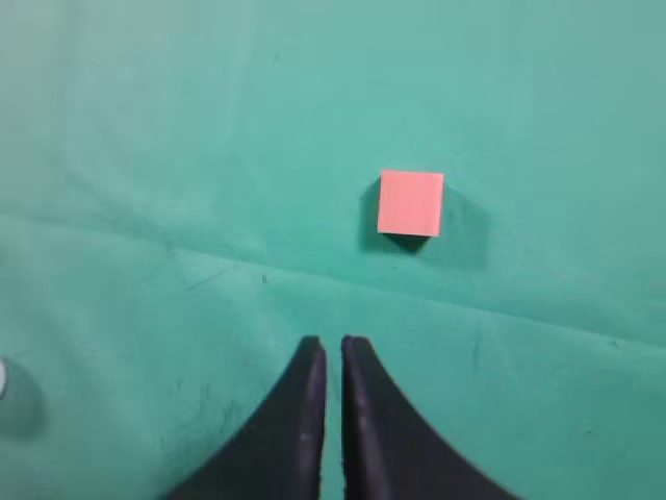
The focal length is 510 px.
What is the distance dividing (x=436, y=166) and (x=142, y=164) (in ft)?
0.560

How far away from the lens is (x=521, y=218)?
28.2 cm

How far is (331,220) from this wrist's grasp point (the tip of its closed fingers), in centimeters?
17.4

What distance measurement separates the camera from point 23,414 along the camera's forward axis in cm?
31.2

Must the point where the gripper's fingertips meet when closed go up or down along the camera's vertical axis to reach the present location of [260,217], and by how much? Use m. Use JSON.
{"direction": "up", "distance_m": 0.034}

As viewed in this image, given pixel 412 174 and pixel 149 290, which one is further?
pixel 149 290

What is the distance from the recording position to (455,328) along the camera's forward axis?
288mm

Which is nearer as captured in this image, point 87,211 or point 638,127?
point 638,127

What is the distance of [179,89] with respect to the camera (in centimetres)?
29.7

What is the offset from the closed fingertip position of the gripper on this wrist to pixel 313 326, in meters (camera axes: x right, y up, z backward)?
(-0.011, -0.030, -0.174)

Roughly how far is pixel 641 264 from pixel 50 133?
0.344 m

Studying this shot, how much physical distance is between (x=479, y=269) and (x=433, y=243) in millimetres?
29

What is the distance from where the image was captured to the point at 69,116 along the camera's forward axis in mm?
304

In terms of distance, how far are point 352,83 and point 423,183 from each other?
0.243ft

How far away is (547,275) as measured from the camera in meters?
0.283

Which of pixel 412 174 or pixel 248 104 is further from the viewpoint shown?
pixel 248 104

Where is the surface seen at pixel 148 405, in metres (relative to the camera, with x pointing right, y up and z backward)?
(-0.111, -0.104, -0.305)

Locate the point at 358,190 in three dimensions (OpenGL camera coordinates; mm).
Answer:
(13, 23, -290)

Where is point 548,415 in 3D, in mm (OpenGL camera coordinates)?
(118, -102, -285)

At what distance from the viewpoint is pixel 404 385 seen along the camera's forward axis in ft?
0.958

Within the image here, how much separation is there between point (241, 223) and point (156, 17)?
128 millimetres

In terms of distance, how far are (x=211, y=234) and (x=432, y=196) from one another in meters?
0.130

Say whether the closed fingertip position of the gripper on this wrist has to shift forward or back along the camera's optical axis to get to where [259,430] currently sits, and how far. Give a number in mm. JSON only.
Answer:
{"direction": "back", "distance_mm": 43}

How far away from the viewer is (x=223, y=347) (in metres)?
0.300

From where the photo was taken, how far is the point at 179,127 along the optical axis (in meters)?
0.298
